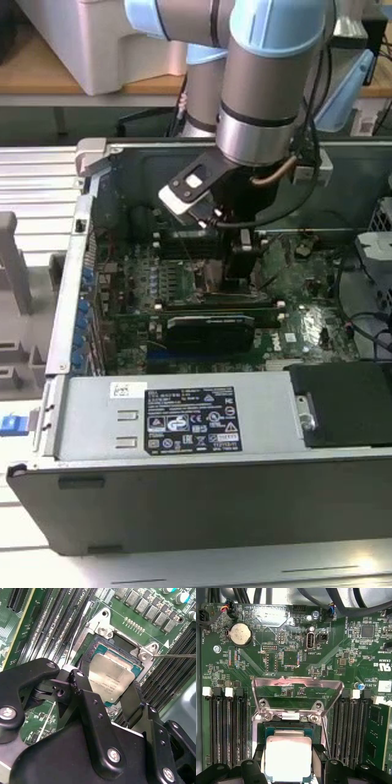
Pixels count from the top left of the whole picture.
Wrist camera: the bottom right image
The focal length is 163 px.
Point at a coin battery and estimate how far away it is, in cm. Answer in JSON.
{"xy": [241, 633], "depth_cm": 15.4}
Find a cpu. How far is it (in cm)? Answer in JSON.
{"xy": [288, 757], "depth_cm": 15.1}
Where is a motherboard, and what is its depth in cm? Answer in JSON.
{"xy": [272, 657], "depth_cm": 16.2}
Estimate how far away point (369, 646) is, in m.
0.16
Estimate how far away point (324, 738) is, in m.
0.17
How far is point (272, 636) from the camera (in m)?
0.16
